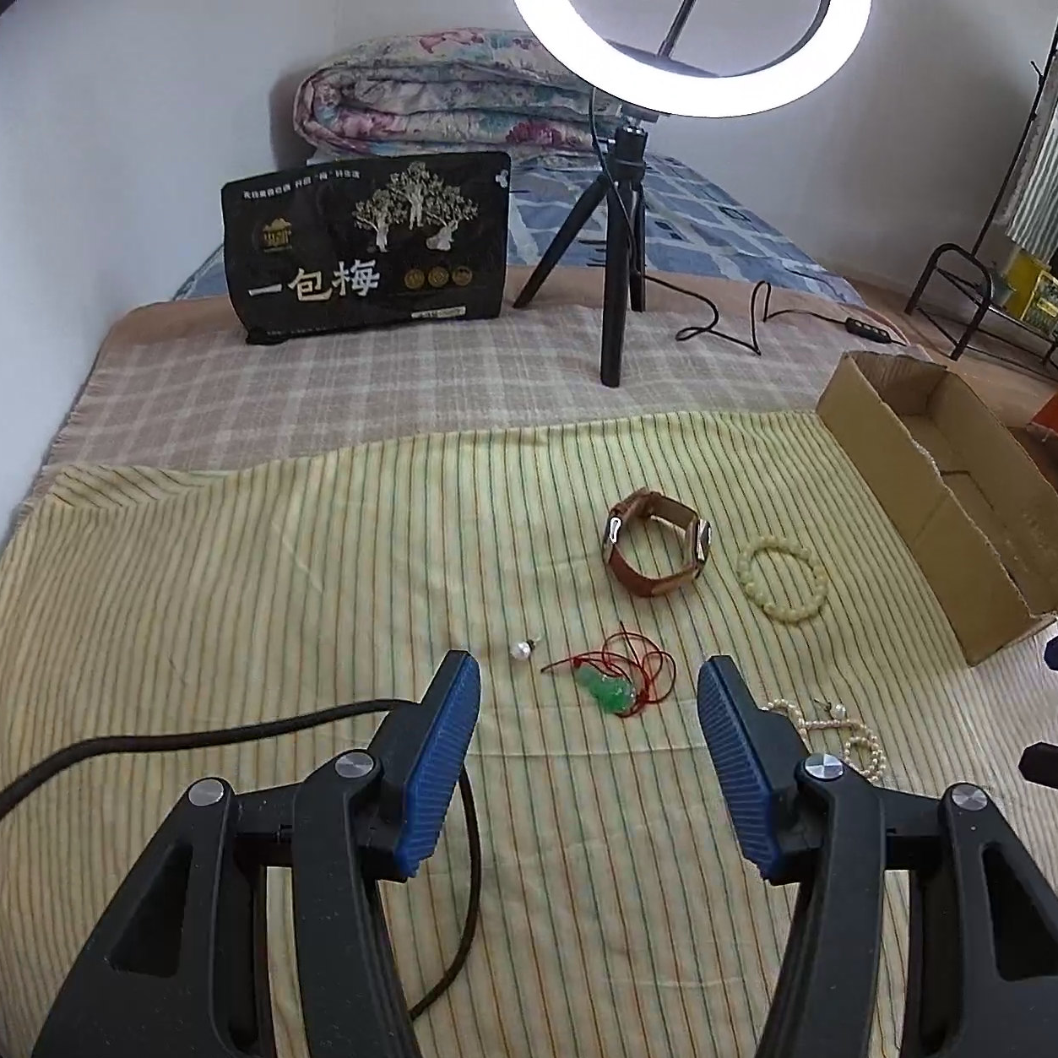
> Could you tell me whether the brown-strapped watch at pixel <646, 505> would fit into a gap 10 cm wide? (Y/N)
Y
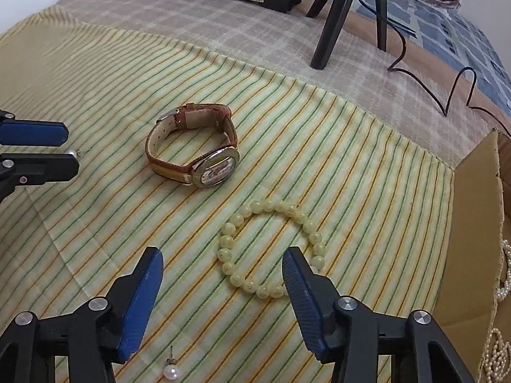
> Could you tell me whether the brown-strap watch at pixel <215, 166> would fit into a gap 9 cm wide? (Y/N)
Y
